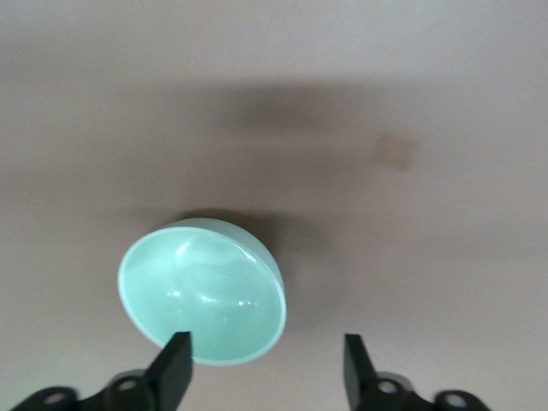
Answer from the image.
the green bowl seen at (202, 289) horizontal offset from tool tip:
2.6 inches left
forward gripper travel left to the green bowl seen at (202, 289):
5.3 inches
